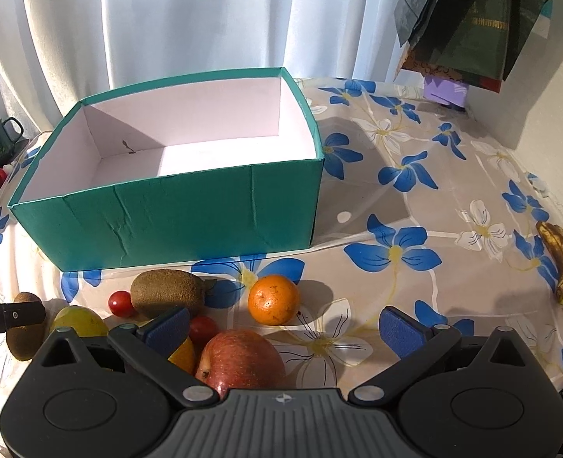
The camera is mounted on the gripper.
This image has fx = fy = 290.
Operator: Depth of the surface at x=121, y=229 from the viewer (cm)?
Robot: 22.0 cm
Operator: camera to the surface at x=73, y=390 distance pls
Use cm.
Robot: 4.5 cm
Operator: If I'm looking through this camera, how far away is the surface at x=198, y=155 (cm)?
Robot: 37.7 cm
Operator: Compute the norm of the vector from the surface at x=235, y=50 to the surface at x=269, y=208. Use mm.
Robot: 413 mm
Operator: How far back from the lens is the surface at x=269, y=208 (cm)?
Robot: 23.2 cm
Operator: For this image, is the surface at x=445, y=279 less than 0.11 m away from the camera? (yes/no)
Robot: no
